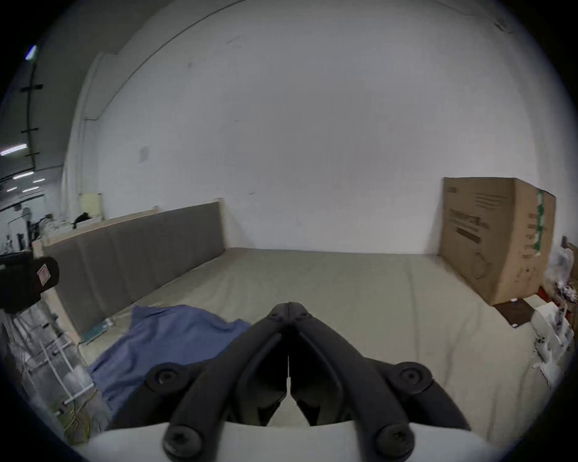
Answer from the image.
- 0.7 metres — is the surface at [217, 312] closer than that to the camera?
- Yes.
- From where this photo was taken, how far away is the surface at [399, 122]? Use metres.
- Approximately 0.778 metres.
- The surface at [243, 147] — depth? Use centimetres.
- Around 109.3 centimetres.
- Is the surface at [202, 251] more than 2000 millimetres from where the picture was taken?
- No.
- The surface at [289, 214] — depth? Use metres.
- It's roughly 1.120 metres from the lens.
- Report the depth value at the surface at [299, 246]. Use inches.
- That's 45.2 inches.
